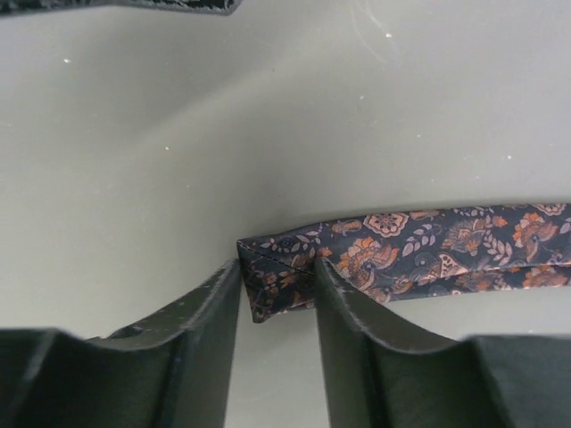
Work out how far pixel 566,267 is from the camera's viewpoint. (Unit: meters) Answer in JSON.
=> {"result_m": 0.175}
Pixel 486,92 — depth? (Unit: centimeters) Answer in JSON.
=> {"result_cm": 16.9}
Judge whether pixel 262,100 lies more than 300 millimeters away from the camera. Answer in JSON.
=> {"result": false}
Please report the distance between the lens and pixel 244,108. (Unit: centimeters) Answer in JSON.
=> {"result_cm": 14.6}
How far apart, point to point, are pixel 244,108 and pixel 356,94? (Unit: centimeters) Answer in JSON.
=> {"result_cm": 5.0}
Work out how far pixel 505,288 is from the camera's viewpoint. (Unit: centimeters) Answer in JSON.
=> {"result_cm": 17.0}
